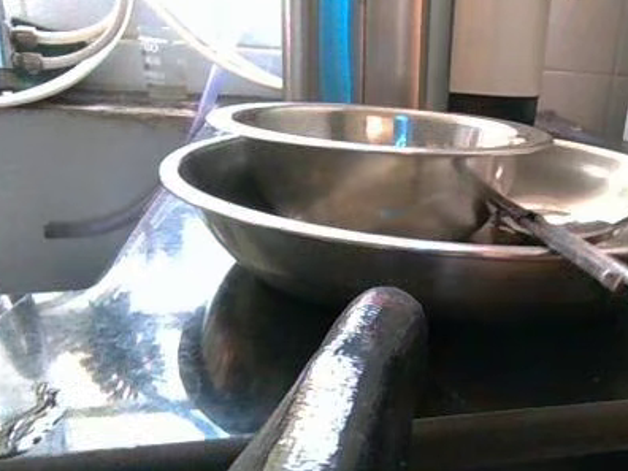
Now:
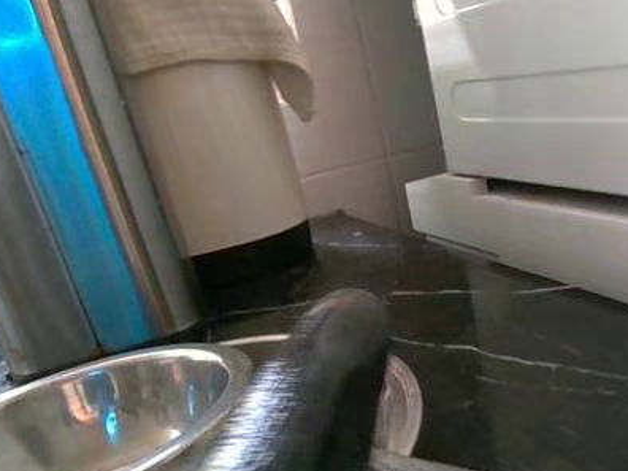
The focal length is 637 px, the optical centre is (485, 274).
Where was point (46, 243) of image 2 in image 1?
[354, 13]
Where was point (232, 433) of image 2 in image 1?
on the gripper
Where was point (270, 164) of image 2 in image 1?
[530, 29]
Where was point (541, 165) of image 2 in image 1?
out of view
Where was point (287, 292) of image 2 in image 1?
hidden
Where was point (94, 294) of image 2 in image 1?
[374, 74]
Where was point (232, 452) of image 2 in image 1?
on the gripper
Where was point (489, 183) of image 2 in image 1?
out of view
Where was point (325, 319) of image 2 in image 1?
on the gripper
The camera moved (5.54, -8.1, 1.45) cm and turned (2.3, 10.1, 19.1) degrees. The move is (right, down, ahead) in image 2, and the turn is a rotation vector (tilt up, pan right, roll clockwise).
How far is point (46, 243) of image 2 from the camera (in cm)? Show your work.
Same point in image 1: (354, 13)
Lens distortion: small
Without the rotation = (354, 13) rotated by (-2.3, -10.1, -19.1) degrees = (156, 105)
Parallax in y = 105 - 243 = -138 px
Pixels from centre = 105 - 274 = -169 px
Depth = (focal length * move down - pixels from centre * move ahead) / parallax = (637 * (-8.1) - (-169) * 1.45) / (-138) = (-5159.7 - (-245.05)) / (-138) = -4914.65 / (-138) = 35.6 cm
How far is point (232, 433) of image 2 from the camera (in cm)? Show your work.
Same point in image 1: it moves with the camera, so can't triangulate
Depth by eye: about 6.3 cm
